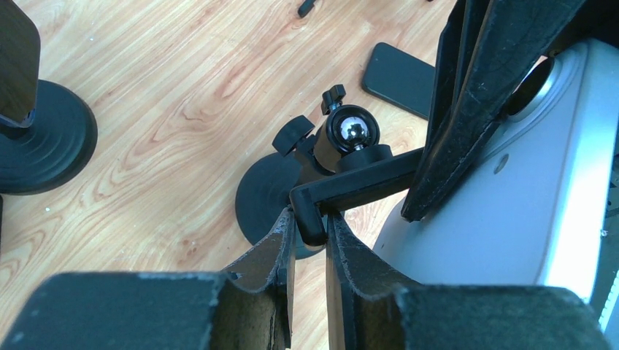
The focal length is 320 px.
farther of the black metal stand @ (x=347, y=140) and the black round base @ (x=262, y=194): The black round base.
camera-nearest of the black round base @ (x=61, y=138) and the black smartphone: The black round base.
